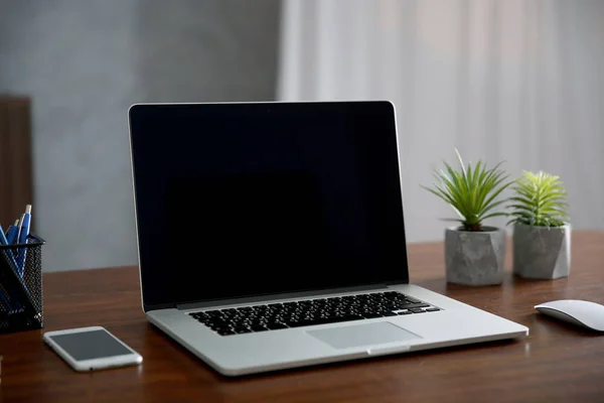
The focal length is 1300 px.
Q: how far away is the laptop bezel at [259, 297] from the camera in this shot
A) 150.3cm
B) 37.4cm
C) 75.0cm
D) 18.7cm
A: A
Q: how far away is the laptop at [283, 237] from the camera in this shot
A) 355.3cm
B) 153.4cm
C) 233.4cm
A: B
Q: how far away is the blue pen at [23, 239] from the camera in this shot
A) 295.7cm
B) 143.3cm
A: B
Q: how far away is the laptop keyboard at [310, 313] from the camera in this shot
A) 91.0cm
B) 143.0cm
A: B
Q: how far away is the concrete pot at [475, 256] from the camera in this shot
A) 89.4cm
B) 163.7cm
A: B
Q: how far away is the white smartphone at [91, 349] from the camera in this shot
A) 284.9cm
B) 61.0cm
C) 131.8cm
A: C
